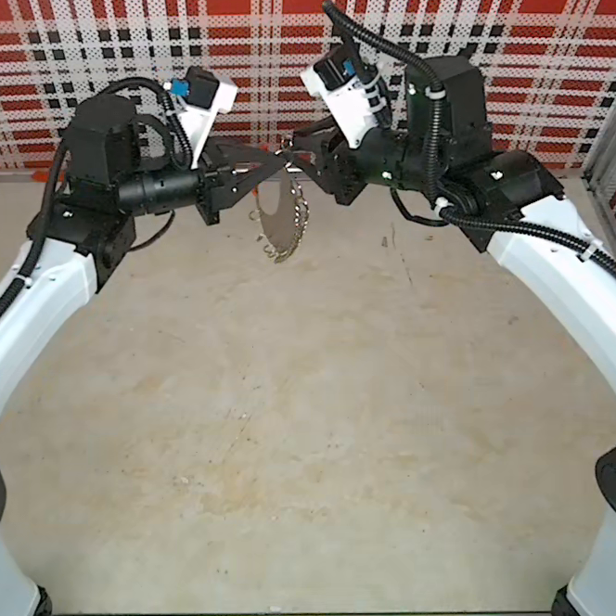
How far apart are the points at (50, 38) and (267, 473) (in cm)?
73.7
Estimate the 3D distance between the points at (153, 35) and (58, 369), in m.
0.539
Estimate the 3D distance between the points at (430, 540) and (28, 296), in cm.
59.7
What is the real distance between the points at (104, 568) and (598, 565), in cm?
54.4
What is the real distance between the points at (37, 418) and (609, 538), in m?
0.705
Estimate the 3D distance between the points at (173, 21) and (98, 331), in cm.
49.5
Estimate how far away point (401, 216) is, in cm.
69.7
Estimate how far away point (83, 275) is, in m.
0.589
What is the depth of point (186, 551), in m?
0.829
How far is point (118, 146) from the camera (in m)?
0.624
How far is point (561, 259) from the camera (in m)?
0.520
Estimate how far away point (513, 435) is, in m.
0.920
